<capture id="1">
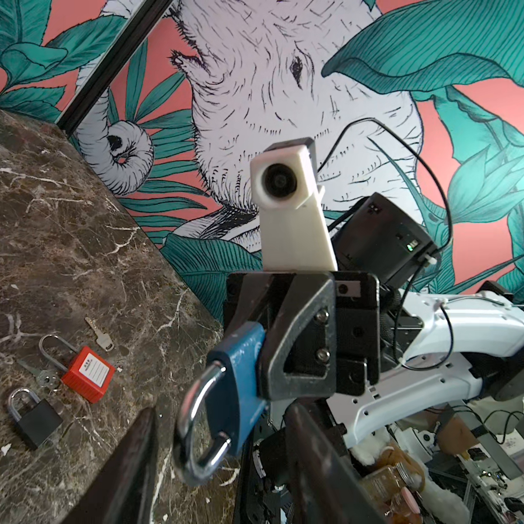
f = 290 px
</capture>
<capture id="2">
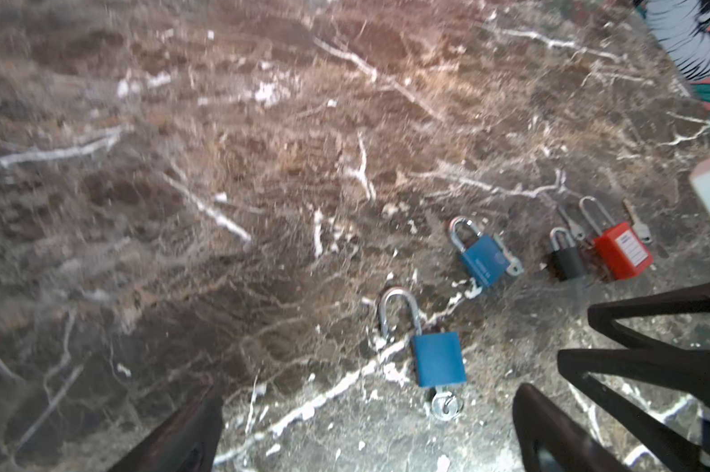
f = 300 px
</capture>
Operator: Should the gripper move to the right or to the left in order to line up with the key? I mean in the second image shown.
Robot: Right
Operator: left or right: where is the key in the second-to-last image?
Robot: Left
